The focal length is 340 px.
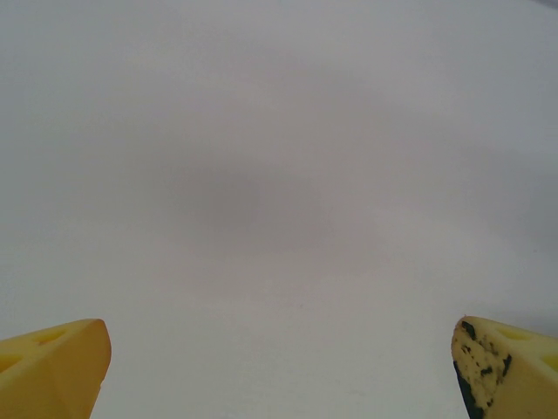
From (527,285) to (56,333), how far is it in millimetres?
327

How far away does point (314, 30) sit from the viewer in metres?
0.32

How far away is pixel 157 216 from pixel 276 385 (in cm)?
13.7

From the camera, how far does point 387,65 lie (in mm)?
321

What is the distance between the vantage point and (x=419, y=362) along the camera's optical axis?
0.790ft

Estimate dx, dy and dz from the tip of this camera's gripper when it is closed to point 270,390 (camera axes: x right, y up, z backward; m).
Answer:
(-0.005, -0.080, -0.123)

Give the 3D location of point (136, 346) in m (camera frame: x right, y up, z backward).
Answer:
(-0.086, -0.084, -0.209)

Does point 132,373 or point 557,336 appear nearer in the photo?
point 132,373

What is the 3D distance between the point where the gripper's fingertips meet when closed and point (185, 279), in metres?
0.15

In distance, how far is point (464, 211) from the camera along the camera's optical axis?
0.942ft

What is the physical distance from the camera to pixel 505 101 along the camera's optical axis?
1.109 ft

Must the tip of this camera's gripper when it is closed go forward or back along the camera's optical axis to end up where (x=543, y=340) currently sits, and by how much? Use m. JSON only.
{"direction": "back", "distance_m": 0.018}

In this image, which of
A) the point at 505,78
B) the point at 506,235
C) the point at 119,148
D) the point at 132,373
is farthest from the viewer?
the point at 505,78

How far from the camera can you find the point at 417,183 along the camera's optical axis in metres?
0.29

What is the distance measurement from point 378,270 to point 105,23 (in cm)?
29.2

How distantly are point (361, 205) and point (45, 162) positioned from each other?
0.23 m

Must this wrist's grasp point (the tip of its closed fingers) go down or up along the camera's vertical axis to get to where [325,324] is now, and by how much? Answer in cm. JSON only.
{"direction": "down", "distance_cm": 4.5}

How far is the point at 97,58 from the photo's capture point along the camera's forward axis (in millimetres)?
263

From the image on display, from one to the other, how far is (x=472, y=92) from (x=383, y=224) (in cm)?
17.8

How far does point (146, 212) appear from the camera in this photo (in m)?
0.23

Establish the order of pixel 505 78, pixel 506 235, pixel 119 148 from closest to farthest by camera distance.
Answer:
pixel 119 148
pixel 506 235
pixel 505 78

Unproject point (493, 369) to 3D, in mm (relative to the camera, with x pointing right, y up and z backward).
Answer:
(51, -37, -79)

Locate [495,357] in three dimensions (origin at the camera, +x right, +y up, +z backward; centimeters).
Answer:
(5.1, -3.4, -7.8)

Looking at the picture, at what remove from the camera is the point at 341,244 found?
0.26 metres

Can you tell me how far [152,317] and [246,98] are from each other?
179 mm

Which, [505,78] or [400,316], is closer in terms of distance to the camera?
[400,316]
